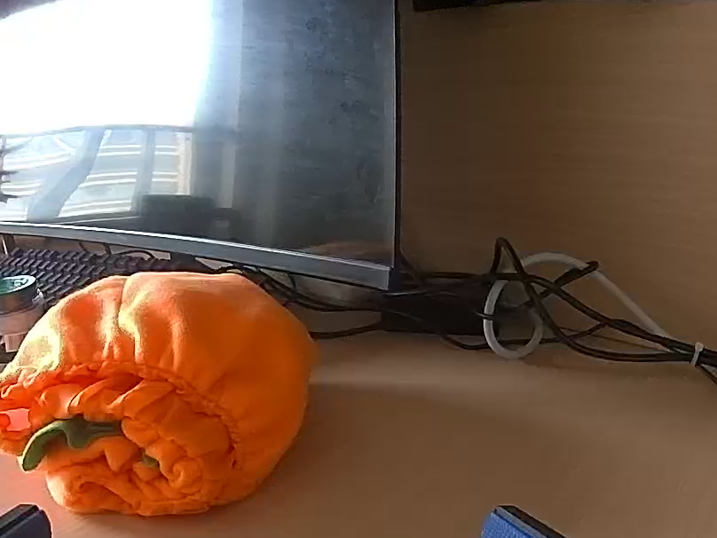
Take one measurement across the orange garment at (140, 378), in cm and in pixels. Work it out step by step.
Actual span: about 16.3 cm
Edge pixels: (55, 308), (264, 482)
Apparent span = sqrt((264 - 55)^2 + (482 - 308)^2) = 272 px
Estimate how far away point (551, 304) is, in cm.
52.6
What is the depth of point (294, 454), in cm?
42.4
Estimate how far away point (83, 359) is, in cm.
36.9
